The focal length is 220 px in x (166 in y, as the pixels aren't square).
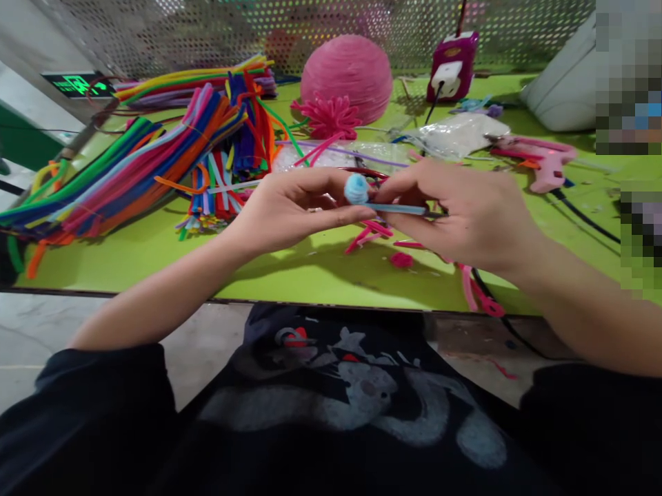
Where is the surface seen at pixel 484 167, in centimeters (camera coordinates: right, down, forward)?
(23.4, -16.4, 35.3)

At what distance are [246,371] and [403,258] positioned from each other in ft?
0.742

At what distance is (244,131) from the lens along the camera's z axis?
32.5cm

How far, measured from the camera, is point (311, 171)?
15.4 centimetres

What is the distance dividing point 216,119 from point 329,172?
0.845 feet

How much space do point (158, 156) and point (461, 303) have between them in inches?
17.28

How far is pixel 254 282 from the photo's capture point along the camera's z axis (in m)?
0.250

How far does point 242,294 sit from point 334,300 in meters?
0.107

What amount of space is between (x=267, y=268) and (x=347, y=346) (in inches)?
6.94

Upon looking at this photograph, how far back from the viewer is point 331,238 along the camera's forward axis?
0.282 metres

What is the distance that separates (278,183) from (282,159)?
0.221 m

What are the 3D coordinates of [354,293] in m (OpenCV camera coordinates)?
(0.026, 0.068, 0.247)

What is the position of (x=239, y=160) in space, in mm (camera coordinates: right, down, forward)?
(-130, -164, 299)

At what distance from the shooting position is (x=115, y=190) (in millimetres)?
259

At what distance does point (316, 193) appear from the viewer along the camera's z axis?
0.201 metres

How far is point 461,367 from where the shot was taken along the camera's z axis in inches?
38.77

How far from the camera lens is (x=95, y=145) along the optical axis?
387 millimetres

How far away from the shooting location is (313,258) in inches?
10.51
